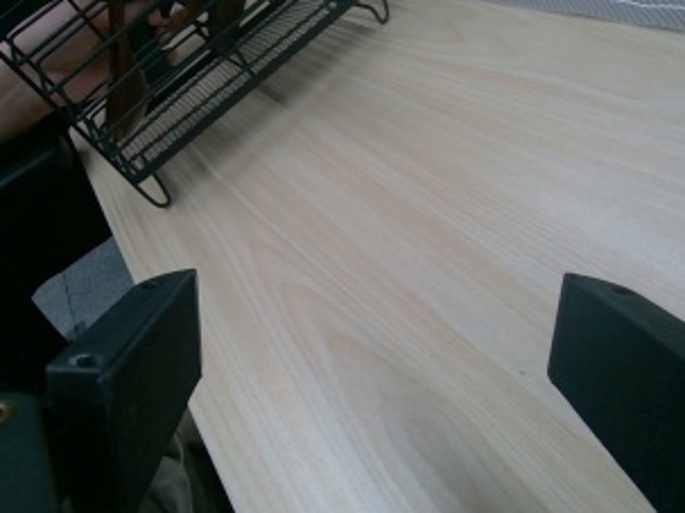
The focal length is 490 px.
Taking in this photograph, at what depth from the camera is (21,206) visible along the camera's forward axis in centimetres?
38.1

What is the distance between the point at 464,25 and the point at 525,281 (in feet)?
0.60

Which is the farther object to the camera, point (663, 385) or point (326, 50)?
point (326, 50)

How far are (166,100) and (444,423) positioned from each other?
1.086 ft

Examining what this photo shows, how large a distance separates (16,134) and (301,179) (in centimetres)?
27.2

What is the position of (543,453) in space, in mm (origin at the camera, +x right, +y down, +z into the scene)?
(60, 59, 147)

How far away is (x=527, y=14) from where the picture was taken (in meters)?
0.27

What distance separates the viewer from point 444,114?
255 millimetres

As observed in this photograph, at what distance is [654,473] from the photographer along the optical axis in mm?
74

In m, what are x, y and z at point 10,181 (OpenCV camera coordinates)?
(-0.255, -0.057, 0.368)

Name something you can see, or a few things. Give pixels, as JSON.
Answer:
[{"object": "wire basket", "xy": [188, 68]}]

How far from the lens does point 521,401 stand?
158 mm

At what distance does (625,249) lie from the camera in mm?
172

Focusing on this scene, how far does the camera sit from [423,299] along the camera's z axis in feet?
0.64

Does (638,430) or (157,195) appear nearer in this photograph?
(638,430)

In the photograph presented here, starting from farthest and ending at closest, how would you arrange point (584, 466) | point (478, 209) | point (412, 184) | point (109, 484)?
point (412, 184), point (478, 209), point (584, 466), point (109, 484)

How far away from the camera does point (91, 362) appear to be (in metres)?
0.07

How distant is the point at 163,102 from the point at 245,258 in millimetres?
199
